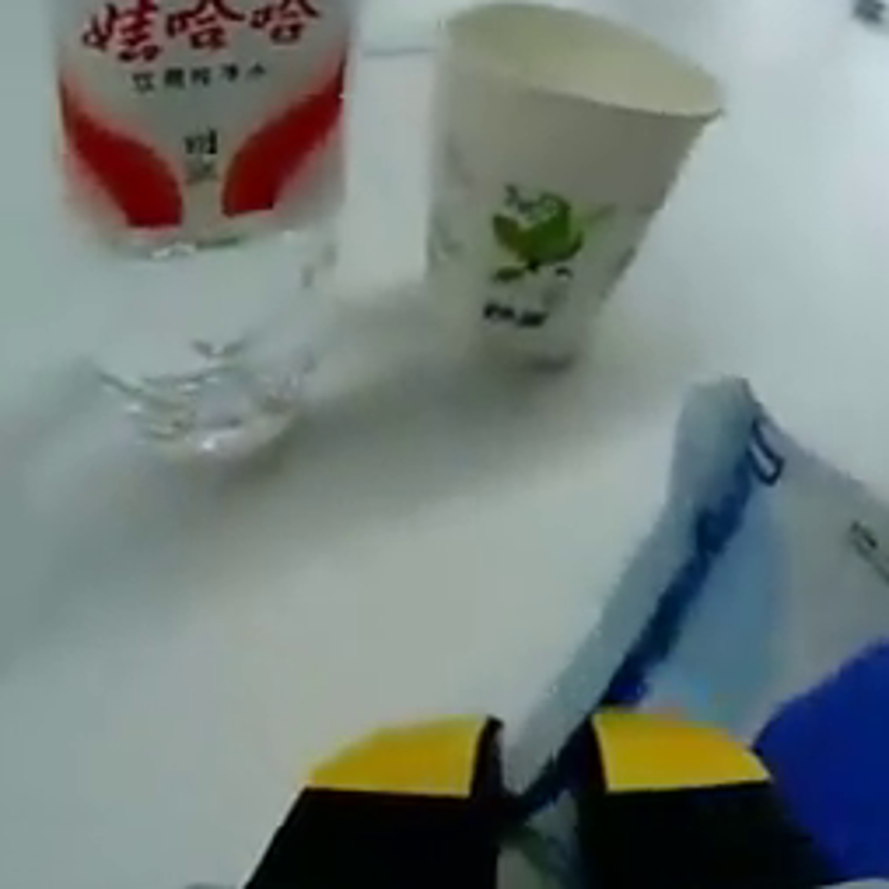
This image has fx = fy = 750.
- object width the paper cup: 56 mm
- the paper cup depth estimate: 146 mm
